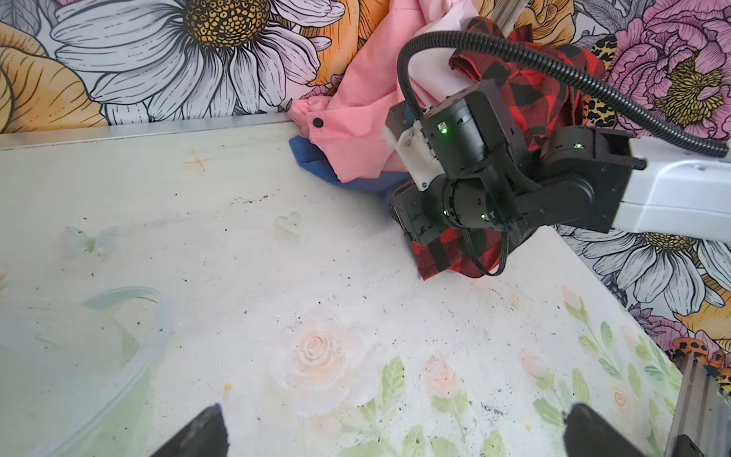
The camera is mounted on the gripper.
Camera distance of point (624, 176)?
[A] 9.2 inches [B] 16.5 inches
A

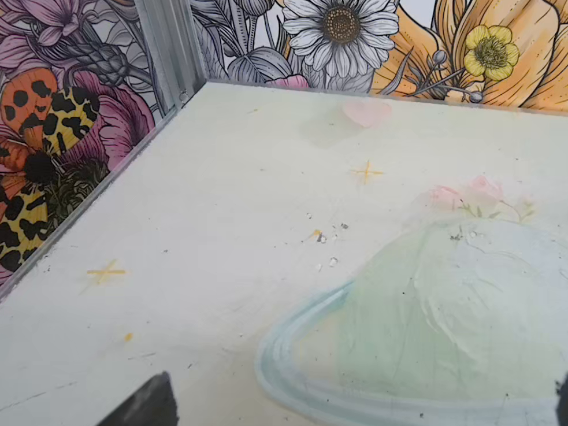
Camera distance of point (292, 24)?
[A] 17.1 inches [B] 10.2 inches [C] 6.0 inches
A

